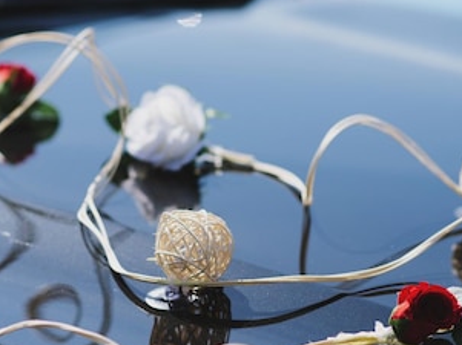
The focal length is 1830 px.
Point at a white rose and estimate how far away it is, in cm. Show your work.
Position in the image: (166, 128)
Endpoints: (137, 158), (194, 98)
Size in the image = sqrt((194 - 137)**2 + (158 - 98)**2) = 83 px
Real size ~ 5.9 cm
Depth = focal length * real size / size in the image = 1830 * 5.9 / 83 = 130.1 cm
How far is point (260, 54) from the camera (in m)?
1.581
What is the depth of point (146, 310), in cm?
111.1
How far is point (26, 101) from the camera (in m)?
1.363
